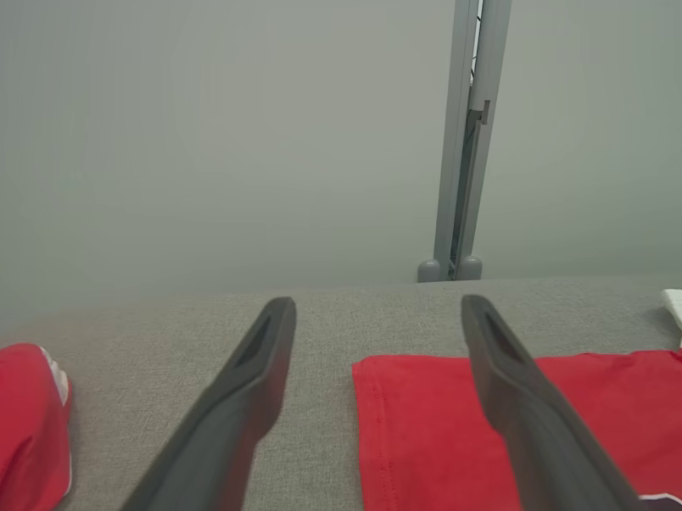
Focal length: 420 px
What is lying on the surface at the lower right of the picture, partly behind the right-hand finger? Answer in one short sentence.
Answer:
It is a piece of red cloth.
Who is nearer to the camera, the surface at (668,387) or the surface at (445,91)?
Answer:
Checking the surface at (668,387) against the surface at (445,91), the one with less depth is the surface at (668,387).
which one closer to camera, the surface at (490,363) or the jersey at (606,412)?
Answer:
The nearer to the camera, of the surface at (490,363) and the jersey at (606,412), is the surface at (490,363).
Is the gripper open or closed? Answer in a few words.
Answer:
It is open.
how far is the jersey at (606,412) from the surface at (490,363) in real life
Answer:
Straight-line distance, the surface at (490,363) to the jersey at (606,412): 24.3 cm.
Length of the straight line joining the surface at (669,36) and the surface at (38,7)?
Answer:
The surface at (669,36) and the surface at (38,7) sit about 84.6 cm from each other.
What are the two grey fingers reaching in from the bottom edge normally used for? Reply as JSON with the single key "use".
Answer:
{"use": "gripping and picking up objects"}
